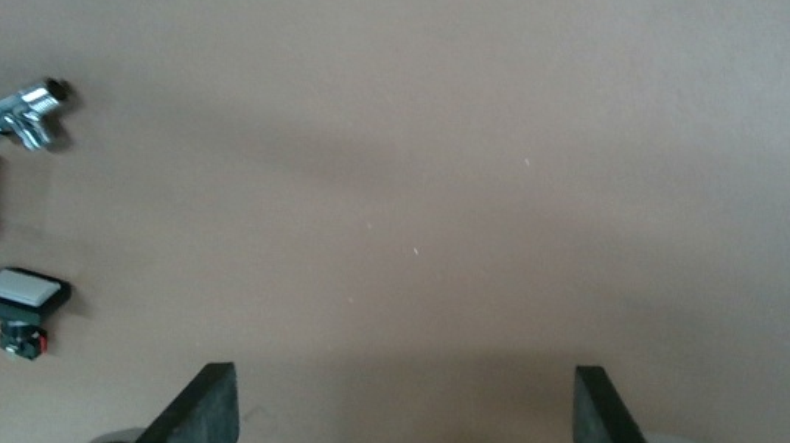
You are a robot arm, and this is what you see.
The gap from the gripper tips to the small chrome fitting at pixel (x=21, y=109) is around 33.0 centimetres.
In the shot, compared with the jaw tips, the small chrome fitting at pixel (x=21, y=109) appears higher.
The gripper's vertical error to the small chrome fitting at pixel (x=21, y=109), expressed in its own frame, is 9.0 centimetres up.
